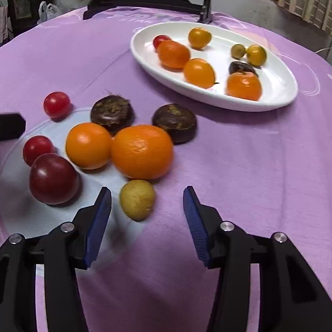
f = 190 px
distance camera to the small yellow fruit @ (138, 199) ... 12cm
depth at the white oval plate @ (241, 105) ... 16cm
the dark red plum @ (54, 178) z-depth ... 11cm
